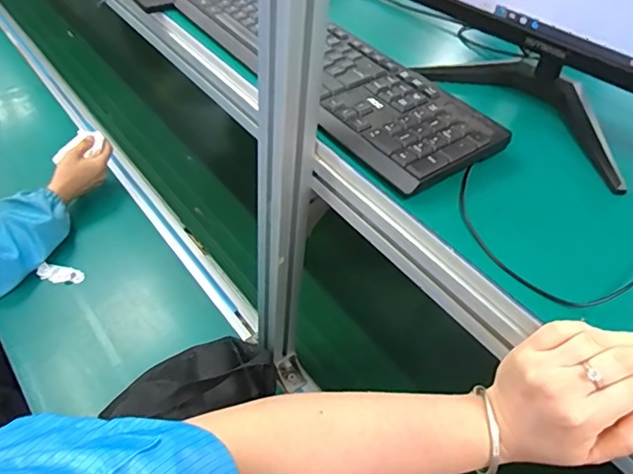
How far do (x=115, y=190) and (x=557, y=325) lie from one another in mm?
867

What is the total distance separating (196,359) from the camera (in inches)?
29.25

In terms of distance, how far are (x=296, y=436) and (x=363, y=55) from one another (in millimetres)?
400

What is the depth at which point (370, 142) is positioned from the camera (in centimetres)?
46.1

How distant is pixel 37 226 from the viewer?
32.17 inches

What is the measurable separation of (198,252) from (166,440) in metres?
0.598

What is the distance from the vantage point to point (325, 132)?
480 mm

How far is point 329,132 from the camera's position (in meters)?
0.478

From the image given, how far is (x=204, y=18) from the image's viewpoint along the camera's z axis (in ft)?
2.043

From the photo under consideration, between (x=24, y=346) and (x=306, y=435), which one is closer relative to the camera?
(x=306, y=435)

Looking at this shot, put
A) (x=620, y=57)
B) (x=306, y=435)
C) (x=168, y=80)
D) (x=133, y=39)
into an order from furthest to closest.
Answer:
(x=133, y=39), (x=168, y=80), (x=620, y=57), (x=306, y=435)

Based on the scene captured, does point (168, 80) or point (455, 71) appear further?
point (168, 80)

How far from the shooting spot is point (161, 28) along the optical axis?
65.4cm

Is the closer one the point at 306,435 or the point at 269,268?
the point at 306,435

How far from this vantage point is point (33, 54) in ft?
4.289

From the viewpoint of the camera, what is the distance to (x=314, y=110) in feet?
1.501

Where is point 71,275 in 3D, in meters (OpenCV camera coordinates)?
(-0.406, 0.064, 0.837)

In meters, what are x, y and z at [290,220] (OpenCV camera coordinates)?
(-0.028, -0.017, 0.546)

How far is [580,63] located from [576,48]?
15 millimetres

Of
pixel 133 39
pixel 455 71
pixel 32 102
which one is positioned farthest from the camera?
pixel 133 39

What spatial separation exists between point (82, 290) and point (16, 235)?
0.430ft

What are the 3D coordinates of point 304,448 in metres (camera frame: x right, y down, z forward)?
(-0.008, 0.149, 0.356)

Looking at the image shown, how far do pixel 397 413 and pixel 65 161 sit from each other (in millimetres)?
777
